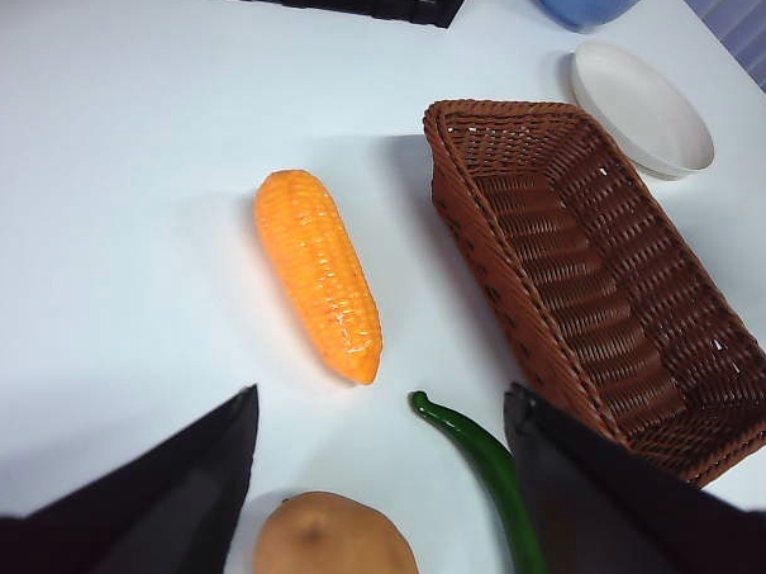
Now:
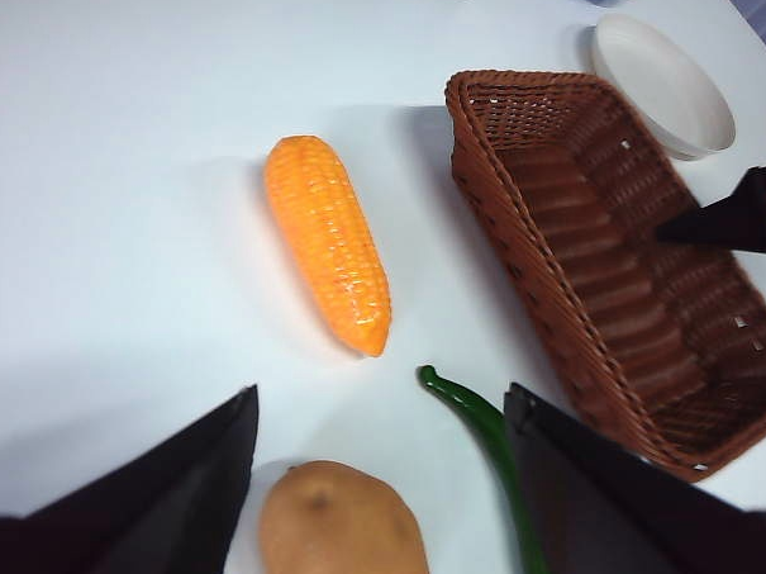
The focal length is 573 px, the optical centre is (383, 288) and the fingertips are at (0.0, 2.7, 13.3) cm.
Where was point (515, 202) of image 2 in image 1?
[492, 226]
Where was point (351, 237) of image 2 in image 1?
[341, 267]
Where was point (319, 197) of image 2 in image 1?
[309, 229]
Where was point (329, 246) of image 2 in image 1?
[319, 277]
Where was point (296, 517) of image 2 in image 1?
[291, 550]
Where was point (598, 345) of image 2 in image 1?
[573, 366]
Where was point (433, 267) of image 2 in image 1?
[416, 292]
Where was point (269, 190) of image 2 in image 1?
[259, 223]
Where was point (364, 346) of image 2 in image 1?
[355, 374]
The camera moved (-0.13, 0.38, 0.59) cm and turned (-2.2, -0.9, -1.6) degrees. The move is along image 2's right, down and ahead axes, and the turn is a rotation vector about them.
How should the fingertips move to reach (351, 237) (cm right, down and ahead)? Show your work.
In image 1: (341, 267)
Lens distortion: small
Without the rotation = (341, 267) rotated by (2.2, 0.9, 1.6) degrees = (351, 244)
Disparity in y = 244 - 237 = 7 px, too small to triangulate
Depth by eye: about 30.9 cm
Right of the camera = (x - centre x) * depth / focal length = (351 - 383) * 30.9 / 573 = -1.7 cm
Down from the camera = (y - centre y) * depth / focal length = (237 - 288) * 30.9 / 573 = -2.8 cm
Offset = (right, down, depth) - fingertips = (-1.7, -2.8, 30.9) - (0.0, 2.7, 13.3) = (-1.7, -5.5, 17.6) cm
Between the fingers? no
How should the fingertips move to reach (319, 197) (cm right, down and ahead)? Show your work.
In image 1: (309, 229)
Lens distortion: small
Without the rotation = (309, 229) rotated by (2.2, 0.9, 1.6) degrees = (320, 205)
Disparity in y = 205 - 197 = 8 px, too small to triangulate
Depth by eye: about 31.3 cm
Right of the camera = (x - centre x) * depth / focal length = (319 - 383) * 31.3 / 573 = -3.5 cm
Down from the camera = (y - centre y) * depth / focal length = (197 - 288) * 31.3 / 573 = -5.0 cm
Offset = (right, down, depth) - fingertips = (-3.5, -5.0, 31.3) - (0.0, 2.7, 13.3) = (-3.5, -7.7, 18.0) cm
Between the fingers? no
